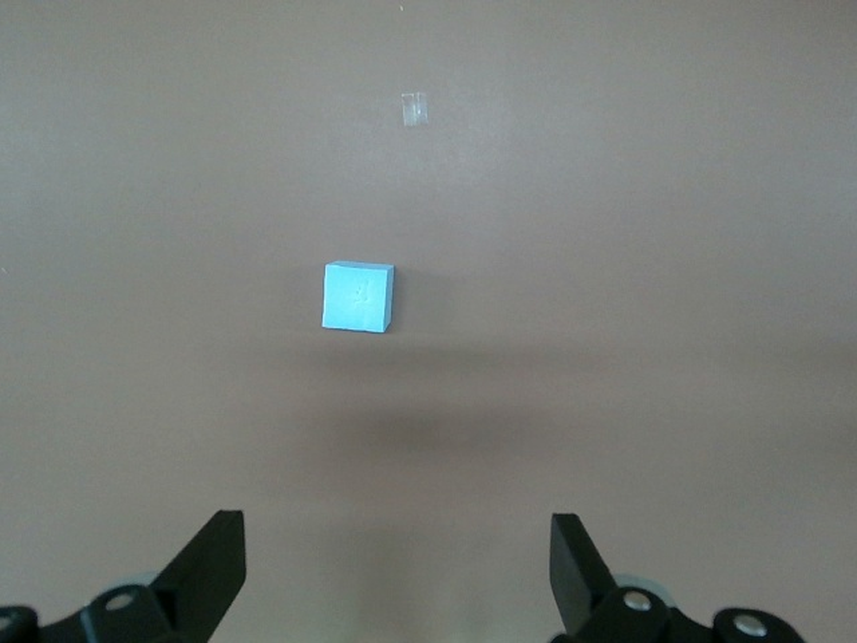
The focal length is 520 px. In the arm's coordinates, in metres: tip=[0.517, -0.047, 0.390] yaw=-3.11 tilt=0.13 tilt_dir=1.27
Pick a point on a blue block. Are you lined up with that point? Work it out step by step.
Blue block: pixel (358, 288)
Spot straight below the gripper: (439, 306)
Gap right in the picture ~ -0.074 m
Gap up in the picture ~ 0.027 m
Picture right, in the arm's axes = (cos(yaw), sin(yaw)) = (cos(-3.11), sin(-3.11)) = (-1.000, -0.032)
Picture up, in the arm's axes = (-sin(yaw), cos(yaw)) = (0.032, -1.000)
Move = gap right * picture right + gap up * picture up = -0.074 * (-1.000, -0.032) + 0.027 * (0.032, -1.000) = (0.075, -0.025) m
Target = tip + move = (0.517, -0.047) + (0.075, -0.025) = (0.592, -0.072) m
Distance to move = sqrt(0.075**2 + (-0.025)**2) = 0.079 m
Lined up (within 0.02 m)? 0.079 >= 0.02, so no
